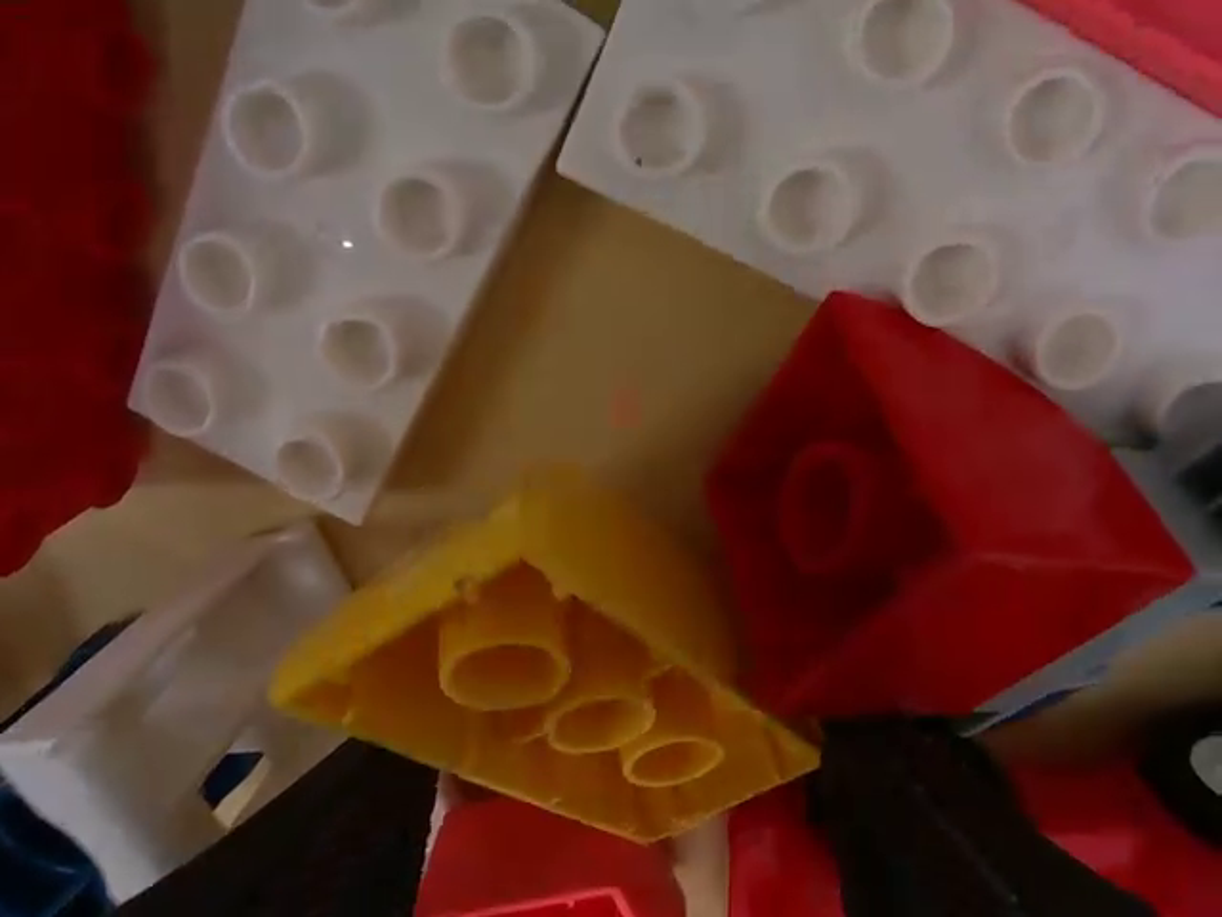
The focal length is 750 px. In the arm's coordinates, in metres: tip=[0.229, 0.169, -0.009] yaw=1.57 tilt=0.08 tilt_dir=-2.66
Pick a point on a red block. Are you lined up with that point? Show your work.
Red block: pixel (927, 597)
Going straight down, the gripper lands at: (631, 736)
Offset right in the image: about 0.026 m
Offset up in the image: about 0.033 m
Image right, in the arm's axes = (cos(yaw), sin(yaw)) = (cos(1.57), sin(1.57)) = (0.001, 1.000)
Image up, in the arm's axes = (-sin(yaw), cos(yaw)) = (-1.000, 0.001)
Move = offset right * image right + offset up * image up = 0.026 * (0.001, 1.000) + 0.033 * (-1.000, 0.001) = (-0.033, 0.026) m
New position = tip + move = (0.229, 0.169) + (-0.033, 0.026) = (0.196, 0.195) m
Length of the move = sqrt((-0.033)^2 + 0.026^2) = 0.042 m
Lined up (within 0.02 m)? 0.042 >= 0.02, so no
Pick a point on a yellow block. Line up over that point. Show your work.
Yellow block: pixel (545, 658)
Going straight down, the gripper lands at: (631, 736)
Offset right in the image: about -0.009 m
Offset up in the image: about 0.022 m
Image right, in the arm's axes = (cos(yaw), sin(yaw)) = (cos(1.57), sin(1.57)) = (0.001, 1.000)
Image up, in the arm's axes = (-sin(yaw), cos(yaw)) = (-1.000, 0.001)
Move = offset right * image right + offset up * image up = -0.009 * (0.001, 1.000) + 0.022 * (-1.000, 0.001) = (-0.022, -0.009) m
New position = tip + move = (0.229, 0.169) + (-0.022, -0.009) = (0.207, 0.160) m
Length of the move = sqrt((-0.022)^2 + (-0.009)^2) = 0.024 m
Lined up already (within 0.02 m)? 0.024 >= 0.02, so no
